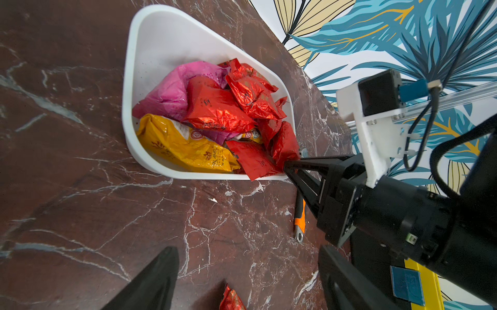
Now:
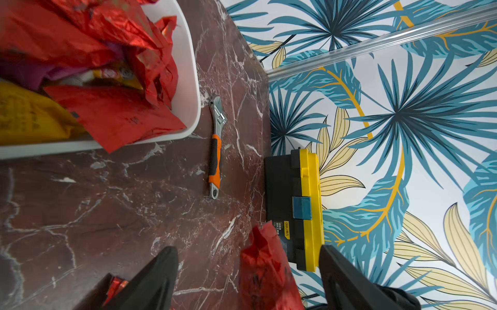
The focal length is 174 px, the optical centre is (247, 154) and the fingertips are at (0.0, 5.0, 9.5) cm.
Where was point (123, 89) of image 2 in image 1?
[254, 143]
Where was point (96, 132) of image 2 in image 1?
[246, 168]
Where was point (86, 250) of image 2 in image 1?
[215, 253]
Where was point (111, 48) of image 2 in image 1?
[255, 121]
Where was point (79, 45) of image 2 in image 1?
[244, 121]
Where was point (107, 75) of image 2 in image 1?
[247, 136]
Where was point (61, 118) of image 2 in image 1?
[229, 161]
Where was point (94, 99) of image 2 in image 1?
[244, 148]
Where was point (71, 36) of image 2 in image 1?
[243, 117]
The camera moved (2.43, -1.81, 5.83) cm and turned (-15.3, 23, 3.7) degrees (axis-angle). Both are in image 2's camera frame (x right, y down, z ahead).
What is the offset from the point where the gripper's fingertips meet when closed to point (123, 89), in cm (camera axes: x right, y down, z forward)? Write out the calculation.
Match in image 1: (254, 143)
Lens distortion: small
Corrected for the turn = (254, 143) rotated by (15.3, -23, -3.7) degrees = (177, 93)
Shift in x = 177 - 123 = 54 px
Pixels from centre = 177 - 247 = -70 px
Depth = (focal length × move right - pixels from centre × move ahead) / shift = (174 × 2.43 - (-70) × 5.83) / 54 = (422.82 - (-408.1)) / 54 = 830.92 / 54 = 15.4 cm
Right of the camera ≈ -11.1 cm
Down from the camera ≈ -5.4 cm
Offset = (right, down, depth) - fingertips = (-11.1, -5.4, 15.4) - (0.0, 5.0, 9.5) = (-11.1, -10.4, 5.9) cm
Between the fingers? no
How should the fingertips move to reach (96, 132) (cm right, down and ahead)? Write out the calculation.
Match in image 1: (246, 168)
Lens distortion: small
Corrected for the turn = (246, 168) rotated by (15.3, -23, -3.7) degrees = (170, 122)
Shift in x = 170 - 96 = 74 px
Pixels from centre = 170 - 247 = -77 px
Depth = (focal length × move right - pixels from centre × move ahead) / shift = (174 × 2.43 - (-77) × 5.83) / 74 = (422.82 - (-448.91)) / 74 = 871.73 / 74 = 11.8 cm
Right of the camera = (x - centre x) × depth / focal length = (96 - 247) × 11.8 / 174 = -10.2 cm
Down from the camera = (y - centre y) × depth / focal length = (132 - 154) × 11.8 / 174 = -1.5 cm
Offset = (right, down, depth) - fingertips = (-10.2, -1.5, 11.8) - (0.0, 5.0, 9.5) = (-10.2, -6.5, 2.3) cm
Between the fingers? no
